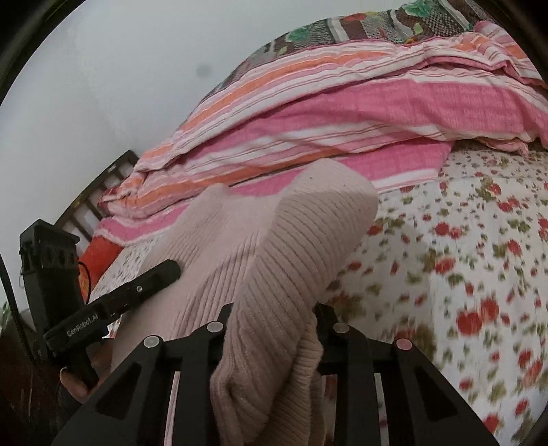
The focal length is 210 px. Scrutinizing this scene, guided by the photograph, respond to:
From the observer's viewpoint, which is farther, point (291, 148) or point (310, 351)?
point (291, 148)

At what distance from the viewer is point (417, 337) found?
0.377 ft

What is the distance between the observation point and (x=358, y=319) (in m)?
0.152

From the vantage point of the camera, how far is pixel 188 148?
1.313 feet

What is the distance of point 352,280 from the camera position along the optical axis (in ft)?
0.607

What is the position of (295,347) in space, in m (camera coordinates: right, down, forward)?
(0.007, 0.044, 0.074)

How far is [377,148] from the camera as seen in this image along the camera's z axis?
27.9 cm

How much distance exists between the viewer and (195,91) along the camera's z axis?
1.904ft

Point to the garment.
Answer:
(291, 240)

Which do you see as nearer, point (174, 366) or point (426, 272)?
point (174, 366)

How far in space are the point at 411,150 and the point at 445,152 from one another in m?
0.059

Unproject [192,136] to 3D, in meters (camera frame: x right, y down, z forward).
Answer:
(-0.181, -0.204, 0.385)

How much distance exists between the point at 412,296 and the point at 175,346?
167mm

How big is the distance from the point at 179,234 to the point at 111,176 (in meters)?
1.180

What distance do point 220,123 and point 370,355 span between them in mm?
398

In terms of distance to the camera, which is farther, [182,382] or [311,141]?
[311,141]

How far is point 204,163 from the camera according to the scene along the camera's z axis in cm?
41.8

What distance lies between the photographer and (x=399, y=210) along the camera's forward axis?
218mm
